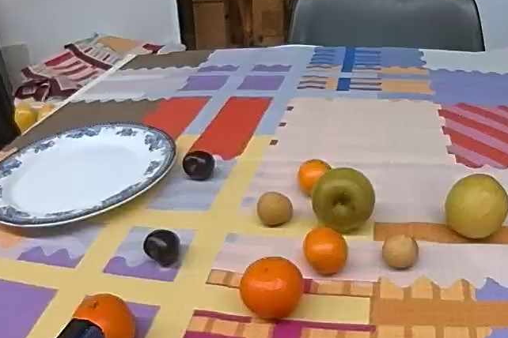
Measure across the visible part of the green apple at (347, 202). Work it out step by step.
Actual span ~ 4.7 cm
Edge pixels: (321, 176), (365, 221)
Span in pixels = sqrt((365 - 321)**2 + (221 - 176)**2) = 63 px
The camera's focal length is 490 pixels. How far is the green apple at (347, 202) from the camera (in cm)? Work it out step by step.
Depth = focal length * actual span / span in pixels = 490 * 4.7 / 63 = 36.6 cm
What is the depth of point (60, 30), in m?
1.88
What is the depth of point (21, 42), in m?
1.92
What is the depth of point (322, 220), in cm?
37.7
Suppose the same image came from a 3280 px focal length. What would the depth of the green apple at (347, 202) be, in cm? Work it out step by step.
Depth = focal length * actual span / span in pixels = 3280 * 4.7 / 63 = 244.7 cm
